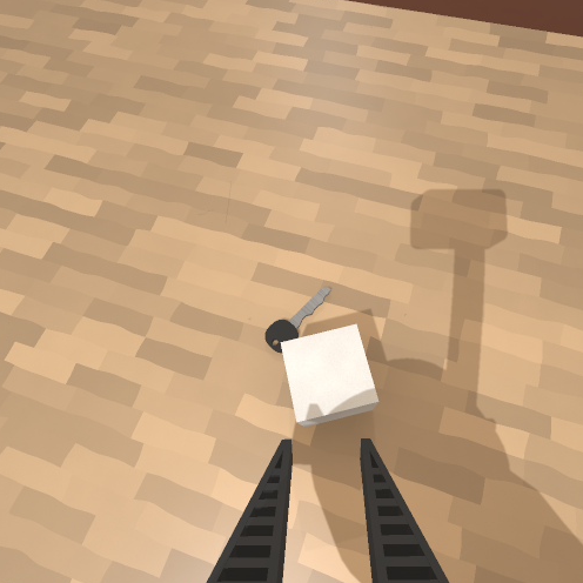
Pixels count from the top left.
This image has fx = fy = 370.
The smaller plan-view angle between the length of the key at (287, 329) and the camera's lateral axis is 44 deg.
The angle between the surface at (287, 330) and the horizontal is 1 deg.
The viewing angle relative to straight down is 25 deg.
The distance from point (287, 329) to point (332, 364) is 5.5 centimetres.
